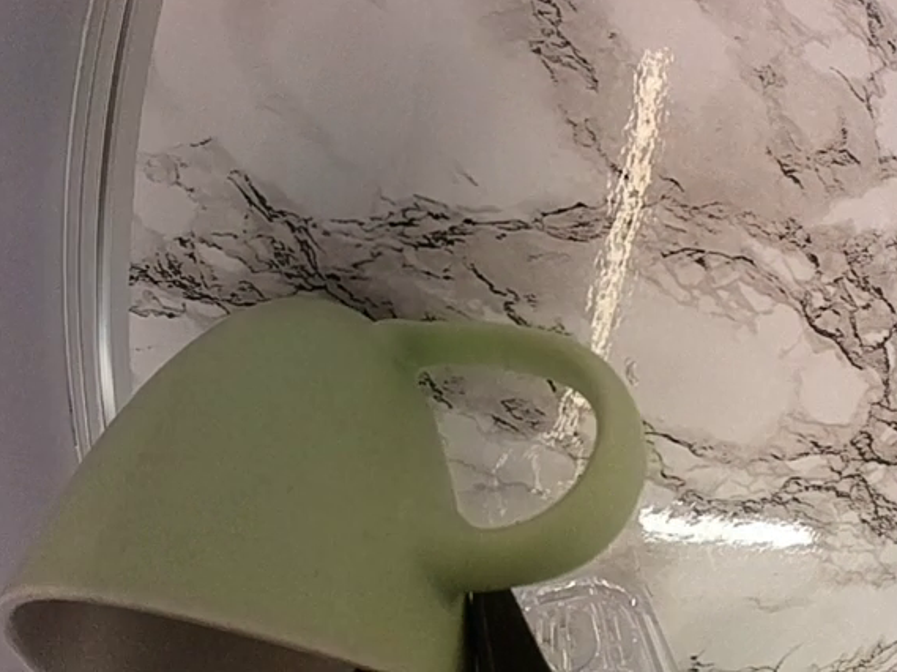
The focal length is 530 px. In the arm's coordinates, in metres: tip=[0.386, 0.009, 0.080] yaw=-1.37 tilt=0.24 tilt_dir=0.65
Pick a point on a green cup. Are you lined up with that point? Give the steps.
Green cup: at (260, 518)
Where the gripper would land: (477, 423)
Gap right in the image: about -0.021 m
Gap up in the image: about 0.033 m (as if seen from straight overhead; perspective puts the point's pixel below the landing spot)
Image right, in the arm's axes = (cos(yaw), sin(yaw)) = (cos(-1.37), sin(-1.37)) = (0.199, -0.980)
Image up, in the arm's axes = (-sin(yaw), cos(yaw)) = (0.980, 0.199)
Move = gap right * image right + gap up * image up = -0.021 * (0.199, -0.980) + 0.033 * (0.980, 0.199) = (0.028, 0.027) m
Target = tip + move = (0.386, 0.009) + (0.028, 0.027) = (0.414, 0.036) m
Length of the move = sqrt(0.028^2 + 0.027^2) = 0.039 m
Lined up (within 0.02 m)? 0.039 >= 0.02, so no
